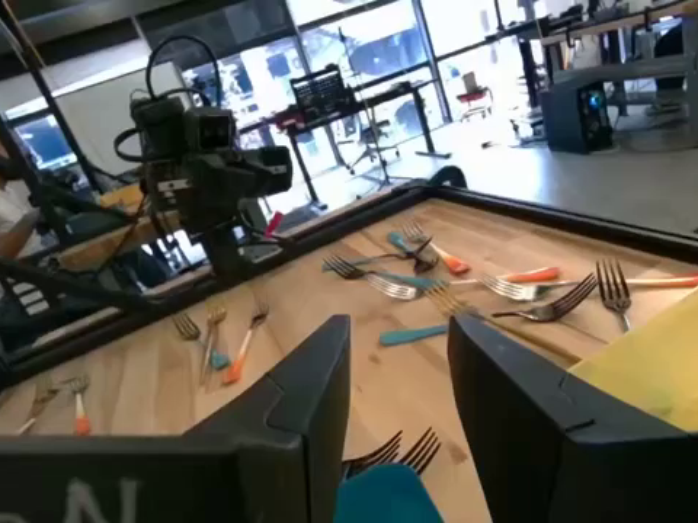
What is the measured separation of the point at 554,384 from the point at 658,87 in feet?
12.99

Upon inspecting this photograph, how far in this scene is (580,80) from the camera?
3220 mm

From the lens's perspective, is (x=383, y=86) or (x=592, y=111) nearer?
(x=592, y=111)

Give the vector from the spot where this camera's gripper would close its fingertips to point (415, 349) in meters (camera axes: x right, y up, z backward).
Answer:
(0.045, -0.061, -0.316)

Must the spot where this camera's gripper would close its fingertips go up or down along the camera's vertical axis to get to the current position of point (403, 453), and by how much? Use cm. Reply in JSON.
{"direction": "down", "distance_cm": 11.2}

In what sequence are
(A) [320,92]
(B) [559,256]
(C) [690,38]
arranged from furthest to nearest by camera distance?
1. (A) [320,92]
2. (C) [690,38]
3. (B) [559,256]

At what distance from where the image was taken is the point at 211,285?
0.73 meters

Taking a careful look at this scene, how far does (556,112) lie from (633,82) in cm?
56.3

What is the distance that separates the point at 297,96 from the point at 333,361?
175.82 inches

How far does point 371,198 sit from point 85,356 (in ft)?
1.72

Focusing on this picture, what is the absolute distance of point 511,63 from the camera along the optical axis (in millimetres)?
4418

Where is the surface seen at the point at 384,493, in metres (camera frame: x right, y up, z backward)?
(0.017, -0.109, -0.222)

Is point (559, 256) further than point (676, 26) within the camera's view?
No

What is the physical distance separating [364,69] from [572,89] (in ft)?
6.25

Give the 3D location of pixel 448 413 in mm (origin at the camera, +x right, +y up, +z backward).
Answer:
(72, -109, -339)

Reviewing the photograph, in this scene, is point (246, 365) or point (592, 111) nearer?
point (246, 365)

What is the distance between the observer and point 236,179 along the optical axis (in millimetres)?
530

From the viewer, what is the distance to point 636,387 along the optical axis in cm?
26.7

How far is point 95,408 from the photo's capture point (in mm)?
518

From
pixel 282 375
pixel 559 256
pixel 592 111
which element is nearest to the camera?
pixel 282 375

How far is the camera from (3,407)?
605mm

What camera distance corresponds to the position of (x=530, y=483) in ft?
0.23

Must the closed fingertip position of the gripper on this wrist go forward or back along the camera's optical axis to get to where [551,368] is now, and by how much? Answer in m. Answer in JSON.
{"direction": "back", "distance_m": 0.030}

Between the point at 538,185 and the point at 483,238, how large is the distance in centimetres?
277.7

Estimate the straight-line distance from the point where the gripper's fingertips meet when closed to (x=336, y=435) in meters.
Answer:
0.04

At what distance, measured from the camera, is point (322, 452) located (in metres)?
0.07

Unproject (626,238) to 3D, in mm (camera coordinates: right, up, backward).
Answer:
(279, 23, -465)
